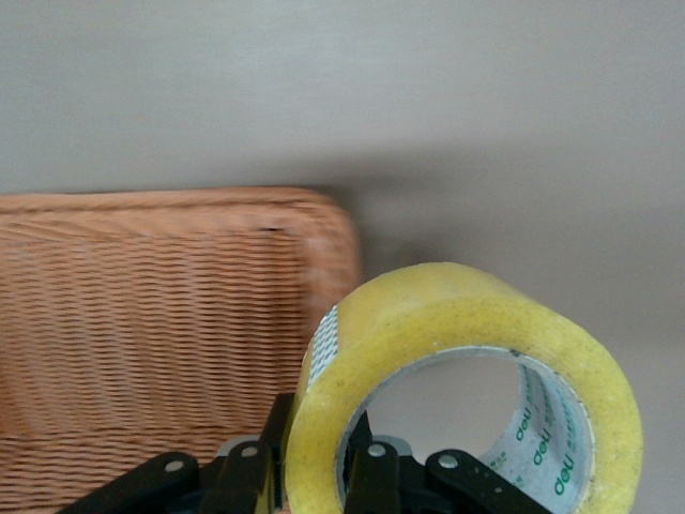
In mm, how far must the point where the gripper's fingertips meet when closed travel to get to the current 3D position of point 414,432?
229

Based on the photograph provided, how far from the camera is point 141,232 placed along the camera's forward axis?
0.28 meters

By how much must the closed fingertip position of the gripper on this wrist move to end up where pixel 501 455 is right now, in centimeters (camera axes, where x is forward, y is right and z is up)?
(1.1, 7.7, -2.0)

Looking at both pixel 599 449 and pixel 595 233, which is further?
pixel 595 233

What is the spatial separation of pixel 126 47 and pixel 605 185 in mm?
333

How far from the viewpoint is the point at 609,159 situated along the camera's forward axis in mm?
286

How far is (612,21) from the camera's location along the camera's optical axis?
25.7 centimetres

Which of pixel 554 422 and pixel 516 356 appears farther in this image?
pixel 554 422

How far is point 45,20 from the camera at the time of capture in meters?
0.25

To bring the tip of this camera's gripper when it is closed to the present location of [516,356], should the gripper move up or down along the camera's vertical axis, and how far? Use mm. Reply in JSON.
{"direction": "up", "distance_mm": 34}

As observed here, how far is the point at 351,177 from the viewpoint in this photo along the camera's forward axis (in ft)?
0.94

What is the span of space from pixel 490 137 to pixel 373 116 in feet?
0.27

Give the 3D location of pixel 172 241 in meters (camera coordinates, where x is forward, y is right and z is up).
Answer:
(0.295, -0.124, 0.014)

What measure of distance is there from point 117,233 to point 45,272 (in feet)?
0.23

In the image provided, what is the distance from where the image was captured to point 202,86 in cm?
26.6

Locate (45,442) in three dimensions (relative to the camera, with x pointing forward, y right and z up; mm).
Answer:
(347, -253, -153)

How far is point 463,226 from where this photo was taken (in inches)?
11.84

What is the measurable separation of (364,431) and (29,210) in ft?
0.75

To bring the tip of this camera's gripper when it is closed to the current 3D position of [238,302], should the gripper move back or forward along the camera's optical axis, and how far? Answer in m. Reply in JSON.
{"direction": "forward", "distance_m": 0.147}

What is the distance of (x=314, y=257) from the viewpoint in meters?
0.30

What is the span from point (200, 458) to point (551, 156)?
1.176 ft

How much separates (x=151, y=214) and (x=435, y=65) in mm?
197

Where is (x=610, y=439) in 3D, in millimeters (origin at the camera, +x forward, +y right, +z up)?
(128, 82, -55)

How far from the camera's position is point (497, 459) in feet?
0.58

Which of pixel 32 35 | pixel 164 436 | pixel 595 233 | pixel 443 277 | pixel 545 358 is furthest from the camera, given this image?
pixel 164 436

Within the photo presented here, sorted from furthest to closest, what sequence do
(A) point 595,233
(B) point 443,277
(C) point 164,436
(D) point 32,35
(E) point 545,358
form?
(C) point 164,436 > (A) point 595,233 > (D) point 32,35 > (B) point 443,277 > (E) point 545,358

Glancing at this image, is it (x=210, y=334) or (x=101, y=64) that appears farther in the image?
(x=210, y=334)
